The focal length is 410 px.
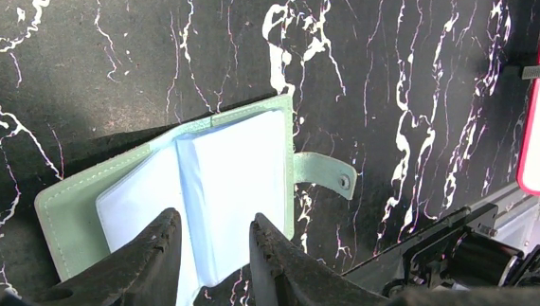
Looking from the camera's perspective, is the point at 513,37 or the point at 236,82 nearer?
the point at 236,82

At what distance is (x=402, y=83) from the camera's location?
0.337m

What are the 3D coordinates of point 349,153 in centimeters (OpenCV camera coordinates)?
(5.8, 0.0, 31.5)

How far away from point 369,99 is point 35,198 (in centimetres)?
23.6

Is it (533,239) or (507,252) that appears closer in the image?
(507,252)

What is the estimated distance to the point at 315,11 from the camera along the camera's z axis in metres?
0.253

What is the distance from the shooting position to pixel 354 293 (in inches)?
2.89

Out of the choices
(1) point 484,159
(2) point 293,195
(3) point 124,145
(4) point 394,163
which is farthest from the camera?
(1) point 484,159

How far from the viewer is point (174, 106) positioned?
0.666 ft

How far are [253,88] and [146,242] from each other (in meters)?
0.147

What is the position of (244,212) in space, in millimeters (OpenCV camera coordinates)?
(-15, 35, 238)

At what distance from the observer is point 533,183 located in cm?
49.8

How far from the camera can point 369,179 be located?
0.344 m

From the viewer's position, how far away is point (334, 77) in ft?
0.920

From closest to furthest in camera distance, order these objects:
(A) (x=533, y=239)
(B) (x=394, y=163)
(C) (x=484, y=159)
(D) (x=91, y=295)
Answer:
(D) (x=91, y=295), (B) (x=394, y=163), (C) (x=484, y=159), (A) (x=533, y=239)

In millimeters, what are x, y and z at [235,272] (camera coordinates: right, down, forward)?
(-23, 78, 265)

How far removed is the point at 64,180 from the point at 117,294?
11.2 centimetres

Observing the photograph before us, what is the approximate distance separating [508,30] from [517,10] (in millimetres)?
22

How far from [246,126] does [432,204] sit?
0.287m

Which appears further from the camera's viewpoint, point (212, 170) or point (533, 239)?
point (533, 239)

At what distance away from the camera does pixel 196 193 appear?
0.212 meters

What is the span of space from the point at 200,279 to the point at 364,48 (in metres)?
0.189

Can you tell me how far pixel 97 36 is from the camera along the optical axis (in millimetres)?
168
